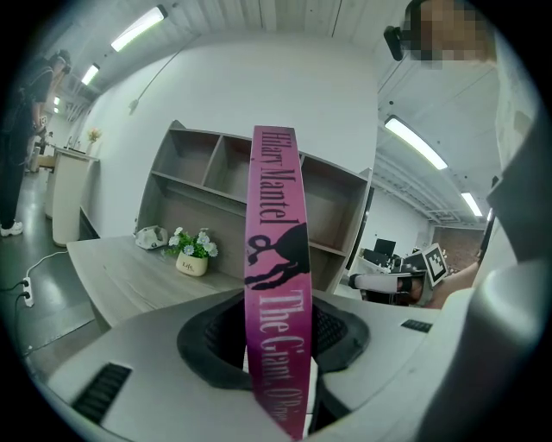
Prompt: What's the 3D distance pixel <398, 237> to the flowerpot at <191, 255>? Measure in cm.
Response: 464.3 cm

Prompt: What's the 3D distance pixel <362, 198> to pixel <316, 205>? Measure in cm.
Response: 19.1 cm

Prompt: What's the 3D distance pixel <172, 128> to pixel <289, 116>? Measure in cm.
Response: 57.1 cm

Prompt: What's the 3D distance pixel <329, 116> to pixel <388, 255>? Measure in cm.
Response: 318.9 cm

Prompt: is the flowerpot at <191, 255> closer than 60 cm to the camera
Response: Yes

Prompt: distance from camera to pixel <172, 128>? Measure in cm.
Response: 43.3 cm

